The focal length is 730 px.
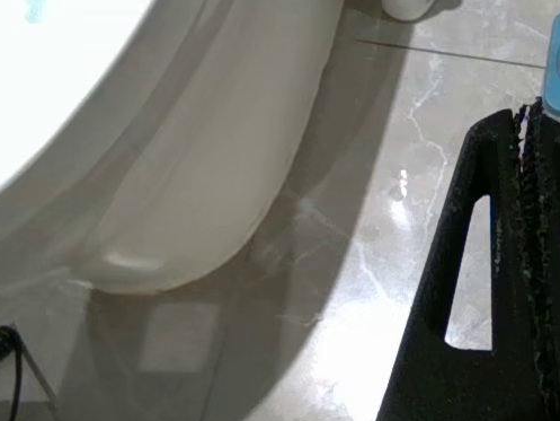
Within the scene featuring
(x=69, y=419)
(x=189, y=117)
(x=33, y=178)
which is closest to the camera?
(x=33, y=178)

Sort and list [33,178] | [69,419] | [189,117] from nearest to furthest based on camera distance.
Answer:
[33,178] < [189,117] < [69,419]

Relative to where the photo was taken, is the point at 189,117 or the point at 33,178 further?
the point at 189,117

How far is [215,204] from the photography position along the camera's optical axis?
2.225ft

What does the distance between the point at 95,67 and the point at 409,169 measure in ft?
1.43

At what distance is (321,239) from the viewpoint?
749 millimetres

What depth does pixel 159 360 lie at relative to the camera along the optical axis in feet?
2.47

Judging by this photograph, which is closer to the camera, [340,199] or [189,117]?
[189,117]

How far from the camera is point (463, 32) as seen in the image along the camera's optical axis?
0.79 meters

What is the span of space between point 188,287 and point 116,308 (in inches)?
2.91

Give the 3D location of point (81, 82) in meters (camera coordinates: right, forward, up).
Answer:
(-0.092, 0.375, 0.062)

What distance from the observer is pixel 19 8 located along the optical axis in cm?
64.0

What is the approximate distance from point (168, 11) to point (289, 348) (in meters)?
0.40

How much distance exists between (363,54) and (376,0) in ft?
0.24

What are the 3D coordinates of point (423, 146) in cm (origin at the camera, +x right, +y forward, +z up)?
(15.1, 75.5, 6.8)

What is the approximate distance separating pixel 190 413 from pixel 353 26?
0.44 metres

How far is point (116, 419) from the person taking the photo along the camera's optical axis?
0.74 meters

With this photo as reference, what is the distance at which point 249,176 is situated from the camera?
2.301 ft

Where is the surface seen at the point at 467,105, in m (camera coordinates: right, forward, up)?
(0.200, 0.757, 0.113)

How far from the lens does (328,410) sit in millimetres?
692

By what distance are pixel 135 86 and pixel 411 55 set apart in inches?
17.70

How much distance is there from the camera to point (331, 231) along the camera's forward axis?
74.9 centimetres
